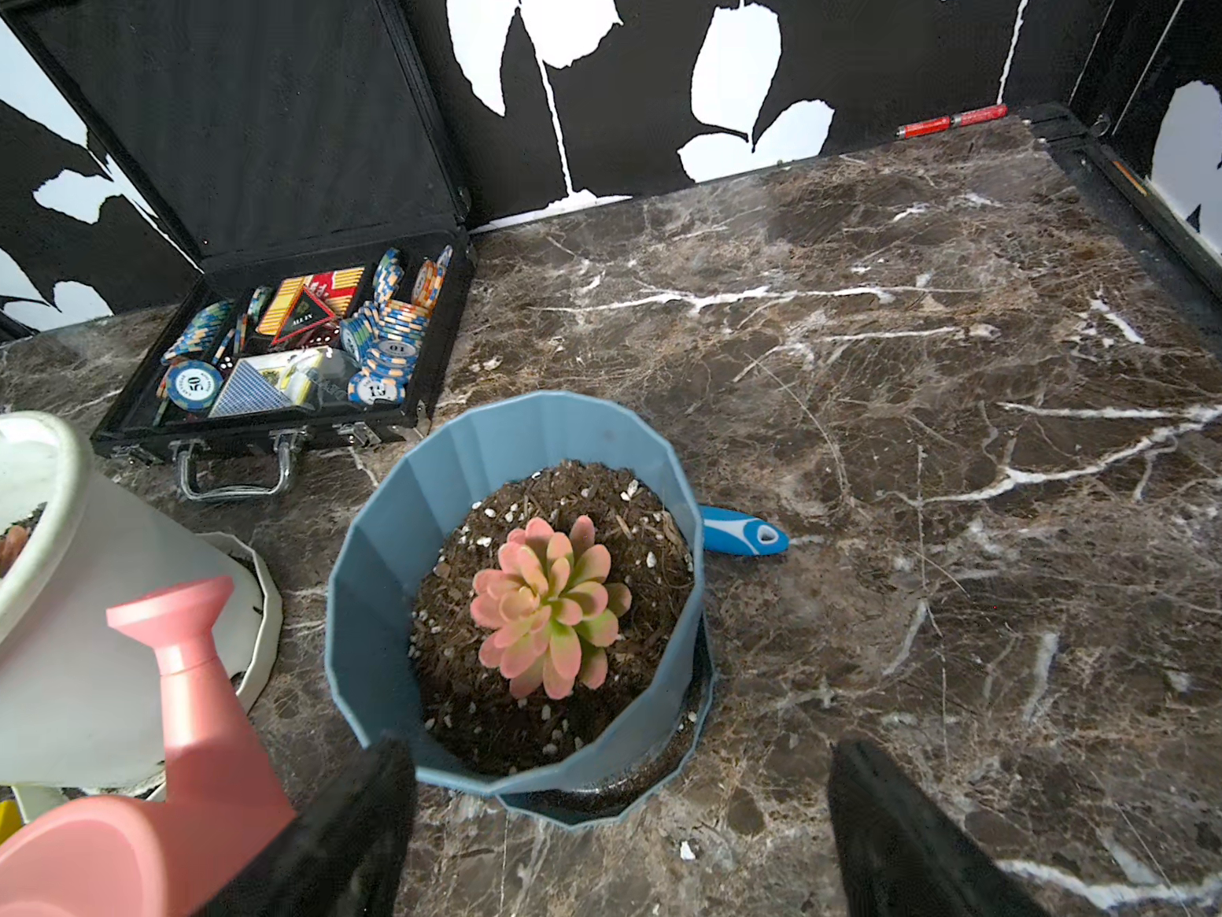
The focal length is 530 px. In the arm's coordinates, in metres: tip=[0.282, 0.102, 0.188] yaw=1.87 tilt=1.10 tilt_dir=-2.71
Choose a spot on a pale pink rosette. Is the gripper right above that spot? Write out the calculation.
Pale pink rosette: at (548, 607)
Going straight down, the gripper lands at: (712, 823)
Error right in the image ≈ -0.042 m
Error up in the image ≈ 0.056 m
Image right, in the arm's axes = (cos(yaw), sin(yaw)) = (cos(1.87), sin(1.87)) = (-0.295, 0.956)
Image up, in the arm's axes = (-sin(yaw), cos(yaw)) = (-0.956, -0.295)
Move = error right × image right + error up × image up = -0.042 × (-0.295, 0.956) + 0.056 × (-0.956, -0.295) = (-0.041, -0.057) m
New position = tip + move = (0.282, 0.102) + (-0.041, -0.057) = (0.241, 0.045) m
Distance to move = √((-0.041)² + (-0.057)²) = 0.070 m
Lined up (within 0.02 m)? 0.070 ≥ 0.02, so no
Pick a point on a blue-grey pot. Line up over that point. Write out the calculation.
Blue-grey pot: at (389, 544)
Going straight down, the gripper lands at: (712, 823)
Error right in the image ≈ -0.113 m
Error up in the image ≈ 0.085 m
Image right, in the arm's axes = (cos(yaw), sin(yaw)) = (cos(1.87), sin(1.87)) = (-0.295, 0.956)
Image up, in the arm's axes = (-sin(yaw), cos(yaw)) = (-0.956, -0.295)
Move = error right × image right + error up × image up = -0.113 × (-0.295, 0.956) + 0.085 × (-0.956, -0.295) = (-0.048, -0.133) m
New position = tip + move = (0.282, 0.102) + (-0.048, -0.133) = (0.234, -0.031) m
Distance to move = √((-0.048)² + (-0.133)²) = 0.141 m
Already lined up (within 0.02 m)? 0.141 ≥ 0.02, so no
